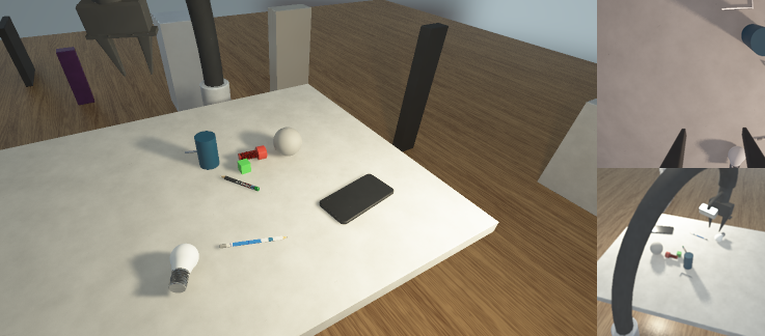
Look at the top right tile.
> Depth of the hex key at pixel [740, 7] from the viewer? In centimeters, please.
Close to 29.3 cm.
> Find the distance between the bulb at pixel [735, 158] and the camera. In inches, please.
Somewhere near 14.8 in.
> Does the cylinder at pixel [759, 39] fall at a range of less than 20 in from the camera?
Yes
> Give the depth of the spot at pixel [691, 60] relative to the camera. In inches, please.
That's 13.6 in.
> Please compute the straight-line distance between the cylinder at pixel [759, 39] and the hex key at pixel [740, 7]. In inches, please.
Approximately 3.4 in.
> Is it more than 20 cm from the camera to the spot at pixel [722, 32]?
Yes
